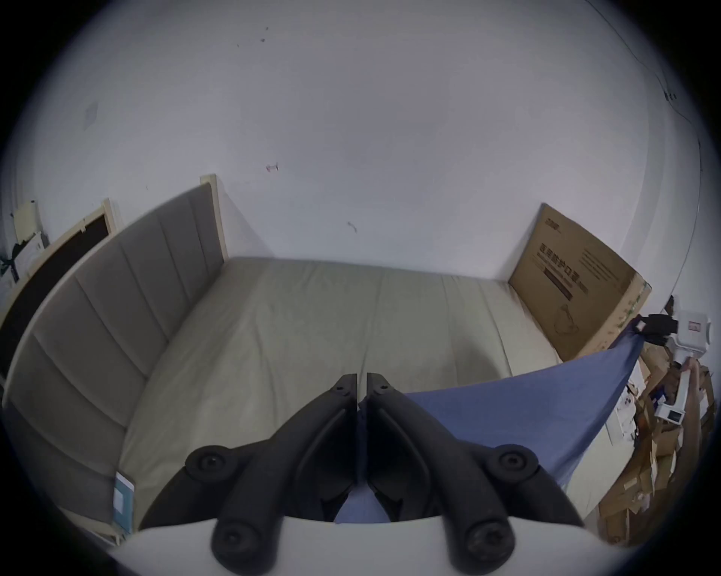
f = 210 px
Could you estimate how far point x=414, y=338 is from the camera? 64.2 cm.
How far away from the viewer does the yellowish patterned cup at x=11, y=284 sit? Not in view.
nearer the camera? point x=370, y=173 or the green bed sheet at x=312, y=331 The green bed sheet at x=312, y=331.
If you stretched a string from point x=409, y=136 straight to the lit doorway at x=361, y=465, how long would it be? Not found.
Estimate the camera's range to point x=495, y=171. 69.3 cm.
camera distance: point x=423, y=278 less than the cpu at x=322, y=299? No cpu visible.
